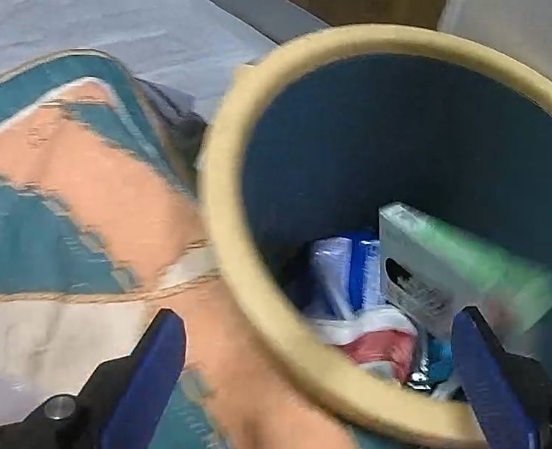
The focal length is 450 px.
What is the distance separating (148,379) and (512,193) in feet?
1.009

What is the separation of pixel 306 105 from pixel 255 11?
1.602 feet

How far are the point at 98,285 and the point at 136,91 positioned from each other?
182mm

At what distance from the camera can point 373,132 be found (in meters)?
0.321

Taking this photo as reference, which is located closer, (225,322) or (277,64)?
(225,322)

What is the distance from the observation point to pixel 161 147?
277 millimetres

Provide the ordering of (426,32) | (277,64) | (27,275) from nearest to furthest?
(27,275)
(277,64)
(426,32)

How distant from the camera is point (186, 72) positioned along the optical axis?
2.112 feet

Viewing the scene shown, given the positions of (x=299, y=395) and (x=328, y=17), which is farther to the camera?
(x=328, y=17)

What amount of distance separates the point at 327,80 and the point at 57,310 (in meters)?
0.203

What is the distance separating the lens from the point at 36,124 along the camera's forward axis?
248 mm

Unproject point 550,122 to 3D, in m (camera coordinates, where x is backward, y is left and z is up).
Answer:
(-0.263, -0.187, 0.069)

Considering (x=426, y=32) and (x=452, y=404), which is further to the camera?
(x=426, y=32)

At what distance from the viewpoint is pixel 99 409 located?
0.078m

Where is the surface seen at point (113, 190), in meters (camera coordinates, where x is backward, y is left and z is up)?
(-0.224, 0.085, 0.017)

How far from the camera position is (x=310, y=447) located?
15.9cm

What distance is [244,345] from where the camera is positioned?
0.181 metres

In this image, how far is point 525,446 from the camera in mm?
65

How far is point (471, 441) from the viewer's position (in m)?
0.137

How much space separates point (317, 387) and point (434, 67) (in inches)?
9.14

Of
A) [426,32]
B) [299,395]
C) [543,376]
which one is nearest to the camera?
[543,376]

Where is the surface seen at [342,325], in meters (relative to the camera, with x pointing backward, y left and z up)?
(-0.329, -0.049, -0.076)

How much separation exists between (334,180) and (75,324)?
22.4 cm
